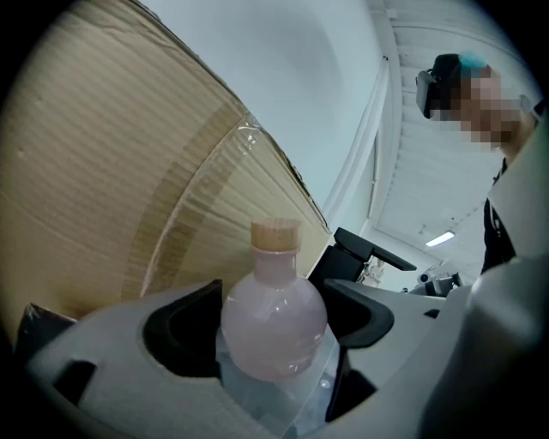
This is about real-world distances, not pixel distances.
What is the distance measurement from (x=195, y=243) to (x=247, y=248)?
5.8cm

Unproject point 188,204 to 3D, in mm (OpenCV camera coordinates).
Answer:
(-62, -10, 84)

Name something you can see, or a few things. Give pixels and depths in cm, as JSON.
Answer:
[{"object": "round pale pink bottle", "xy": [274, 322], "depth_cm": 7.0}]

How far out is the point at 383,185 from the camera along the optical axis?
6.748 feet

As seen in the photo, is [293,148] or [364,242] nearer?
[364,242]

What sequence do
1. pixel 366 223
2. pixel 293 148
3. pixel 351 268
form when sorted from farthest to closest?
pixel 366 223 → pixel 293 148 → pixel 351 268

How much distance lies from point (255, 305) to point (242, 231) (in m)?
0.07

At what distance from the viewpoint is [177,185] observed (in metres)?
0.07

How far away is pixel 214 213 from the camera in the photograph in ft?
0.33

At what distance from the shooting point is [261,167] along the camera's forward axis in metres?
0.12

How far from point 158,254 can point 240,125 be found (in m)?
0.12

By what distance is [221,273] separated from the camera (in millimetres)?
126

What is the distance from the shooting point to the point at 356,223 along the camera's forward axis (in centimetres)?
206.0

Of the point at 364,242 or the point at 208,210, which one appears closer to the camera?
the point at 208,210

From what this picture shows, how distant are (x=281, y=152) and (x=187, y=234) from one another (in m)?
0.12

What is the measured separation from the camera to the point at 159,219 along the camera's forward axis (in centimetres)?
7.2

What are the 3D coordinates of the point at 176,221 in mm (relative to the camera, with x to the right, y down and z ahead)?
(-71, 3, 81)

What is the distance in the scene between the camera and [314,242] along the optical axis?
261 millimetres
